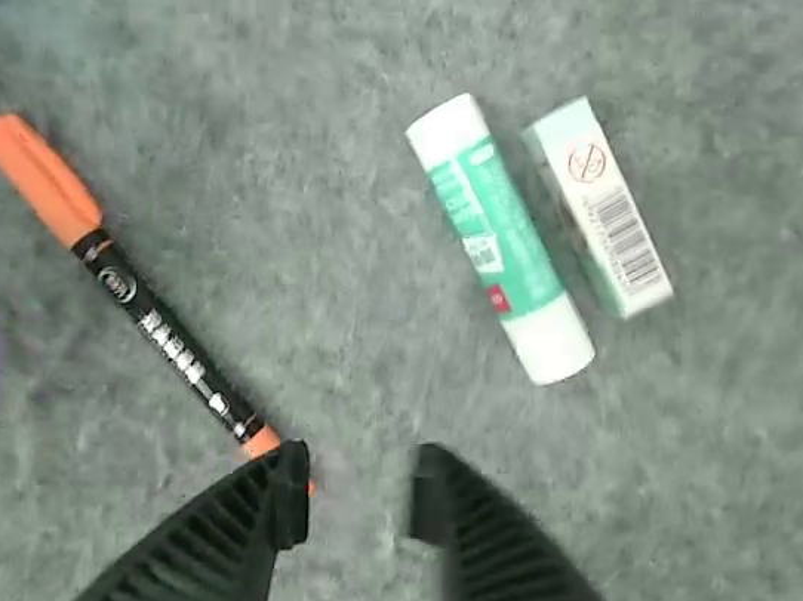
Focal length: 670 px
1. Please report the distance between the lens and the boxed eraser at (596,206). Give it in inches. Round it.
7 in
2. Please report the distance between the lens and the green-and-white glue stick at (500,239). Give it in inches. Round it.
7 in
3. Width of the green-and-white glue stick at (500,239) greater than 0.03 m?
no
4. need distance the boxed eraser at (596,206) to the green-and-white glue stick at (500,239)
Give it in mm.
27 mm
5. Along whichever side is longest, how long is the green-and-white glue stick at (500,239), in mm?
83 mm
